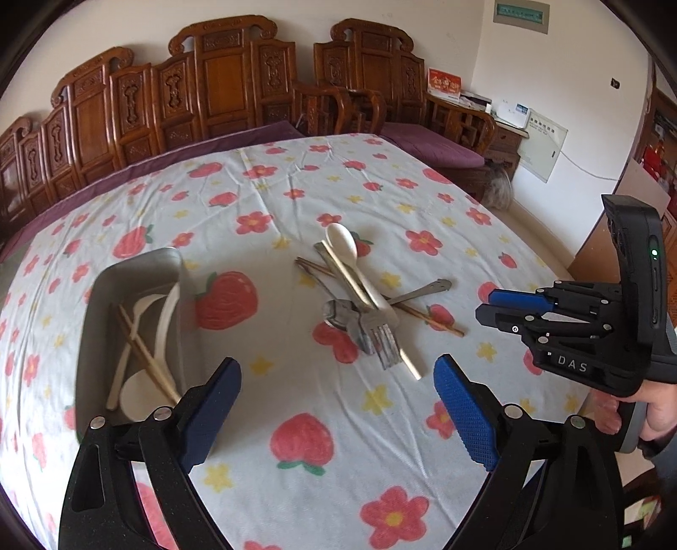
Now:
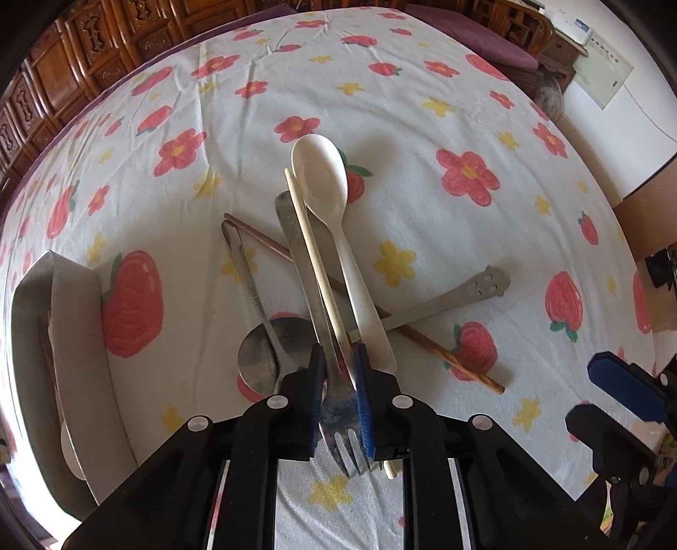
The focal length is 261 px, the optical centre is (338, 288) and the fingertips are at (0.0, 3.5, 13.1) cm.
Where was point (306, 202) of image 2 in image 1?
[338, 255]
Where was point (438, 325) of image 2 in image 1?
[418, 305]
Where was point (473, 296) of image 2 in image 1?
[432, 290]
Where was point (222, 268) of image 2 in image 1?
[299, 282]
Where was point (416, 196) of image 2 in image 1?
[397, 252]
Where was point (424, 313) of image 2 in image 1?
[408, 297]
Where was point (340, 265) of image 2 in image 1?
[361, 281]
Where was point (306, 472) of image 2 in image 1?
[359, 385]
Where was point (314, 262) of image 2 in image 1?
[348, 277]
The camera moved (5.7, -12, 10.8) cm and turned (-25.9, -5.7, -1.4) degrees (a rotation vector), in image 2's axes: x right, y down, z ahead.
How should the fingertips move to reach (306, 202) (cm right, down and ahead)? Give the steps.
Match in image 1: (338, 255)
Lens distortion: small
Without the rotation = (338, 255) rotated by (25.9, 5.7, 1.4) degrees = (370, 117)
Parallax in y = 117 - 202 = -85 px
Pixels from centre = 117 - 288 = -171 px
Depth = (focal length · move down - pixels from centre · move ahead) / parallax = (261 · (-12) - (-171) · 10.8) / (-85) = (-3132 - (-1846.8)) / (-85) = -1285.2 / (-85) = 15.1 cm
Right of the camera = (x - centre x) · depth / focal length = (306 - 338) · 15.1 / 261 = -1.9 cm
Down from the camera = (y - centre y) · depth / focal length = (202 - 288) · 15.1 / 261 = -5.0 cm
Offset = (right, down, depth) - fingertips = (-1.9, -5.0, 15.1) - (0.0, 3.5, 13.1) = (-1.9, -8.5, 2.0) cm
Between the fingers? no
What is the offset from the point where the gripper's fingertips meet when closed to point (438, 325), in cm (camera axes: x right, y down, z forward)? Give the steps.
Match in image 1: (418, 305)
Lens distortion: small
Without the rotation = (418, 305) rotated by (25.9, 5.7, 1.4) degrees = (456, 182)
Parallax in y = 182 - 325 = -143 px
Pixels from centre = 182 - 288 = -106 px
Depth = (focal length · move down - pixels from centre · move ahead) / parallax = (261 · (-12) - (-106) · 10.8) / (-143) = (-3132 - (-1144.8)) / (-143) = -1987.2 / (-143) = 13.9 cm
Right of the camera ≈ 5.7 cm
Down from the camera ≈ 2.1 cm
Offset = (right, down, depth) - fingertips = (5.7, 2.1, 13.9) - (0.0, 3.5, 13.1) = (5.7, -1.4, 0.8) cm
Between the fingers? no
